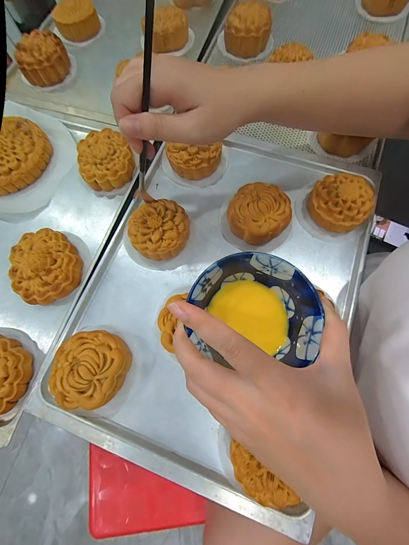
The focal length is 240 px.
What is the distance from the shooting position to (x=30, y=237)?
298 millimetres

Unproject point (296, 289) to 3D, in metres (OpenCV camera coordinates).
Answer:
(0.080, 0.015, 0.206)

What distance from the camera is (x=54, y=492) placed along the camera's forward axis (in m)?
0.90

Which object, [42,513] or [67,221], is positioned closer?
[67,221]

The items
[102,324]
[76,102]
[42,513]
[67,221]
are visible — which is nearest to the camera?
[102,324]

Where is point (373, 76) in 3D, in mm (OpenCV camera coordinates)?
(162, -188, 228)

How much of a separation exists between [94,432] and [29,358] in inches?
4.42

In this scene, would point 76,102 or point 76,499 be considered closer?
point 76,102

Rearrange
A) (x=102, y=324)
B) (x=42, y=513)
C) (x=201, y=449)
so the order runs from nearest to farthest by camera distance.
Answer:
(x=201, y=449)
(x=102, y=324)
(x=42, y=513)

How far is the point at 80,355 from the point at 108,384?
42 millimetres

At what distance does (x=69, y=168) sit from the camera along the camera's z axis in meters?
0.36

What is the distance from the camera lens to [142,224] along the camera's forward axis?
288 millimetres

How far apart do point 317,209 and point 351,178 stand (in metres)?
0.05

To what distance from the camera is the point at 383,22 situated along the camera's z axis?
1.436 ft

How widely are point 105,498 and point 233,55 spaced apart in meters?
0.91

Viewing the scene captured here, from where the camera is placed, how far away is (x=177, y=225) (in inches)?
11.43

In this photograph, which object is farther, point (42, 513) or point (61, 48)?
point (42, 513)

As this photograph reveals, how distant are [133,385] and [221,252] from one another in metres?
0.19

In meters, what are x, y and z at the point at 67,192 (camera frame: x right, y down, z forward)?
(-0.200, -0.116, 0.346)

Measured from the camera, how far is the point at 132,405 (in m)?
0.26

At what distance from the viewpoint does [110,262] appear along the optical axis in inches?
12.30

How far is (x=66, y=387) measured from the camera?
238 millimetres

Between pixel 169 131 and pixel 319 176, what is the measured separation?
0.791ft
